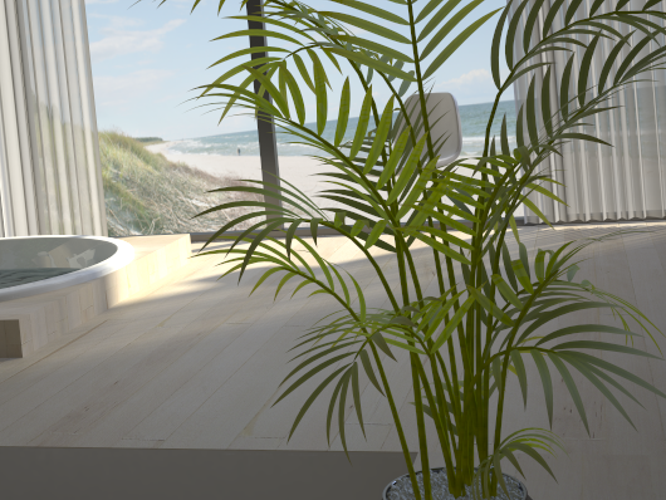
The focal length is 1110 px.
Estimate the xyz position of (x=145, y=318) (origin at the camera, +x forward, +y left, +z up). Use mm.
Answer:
(4014, 676, -247)

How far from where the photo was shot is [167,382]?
3.17 meters

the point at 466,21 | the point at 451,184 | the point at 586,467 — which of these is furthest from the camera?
the point at 466,21

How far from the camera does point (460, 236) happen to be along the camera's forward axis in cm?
521

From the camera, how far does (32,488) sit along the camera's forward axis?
2.72 metres

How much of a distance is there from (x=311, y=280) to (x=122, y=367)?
5.98ft

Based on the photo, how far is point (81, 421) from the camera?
2.87m

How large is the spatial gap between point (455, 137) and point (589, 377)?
3494 millimetres

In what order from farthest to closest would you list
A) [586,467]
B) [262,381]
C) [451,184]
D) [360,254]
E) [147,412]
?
[360,254], [262,381], [147,412], [586,467], [451,184]

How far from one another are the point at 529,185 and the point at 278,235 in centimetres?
376

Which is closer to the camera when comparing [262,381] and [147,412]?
[147,412]

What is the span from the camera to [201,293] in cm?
438

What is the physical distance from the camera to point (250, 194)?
51.7ft

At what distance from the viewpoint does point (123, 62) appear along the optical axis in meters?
15.0

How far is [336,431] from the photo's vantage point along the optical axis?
2.66 metres

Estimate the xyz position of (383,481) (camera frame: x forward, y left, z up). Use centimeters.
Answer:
(252, -11, -50)

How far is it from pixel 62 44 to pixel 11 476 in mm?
3334

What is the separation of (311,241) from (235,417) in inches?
104

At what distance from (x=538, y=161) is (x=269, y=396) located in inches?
61.9

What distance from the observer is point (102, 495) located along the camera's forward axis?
8.78 ft

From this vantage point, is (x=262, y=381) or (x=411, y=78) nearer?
(x=411, y=78)

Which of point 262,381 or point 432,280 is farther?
point 432,280

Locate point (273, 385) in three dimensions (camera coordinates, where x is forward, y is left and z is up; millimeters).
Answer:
(3072, 164, -363)
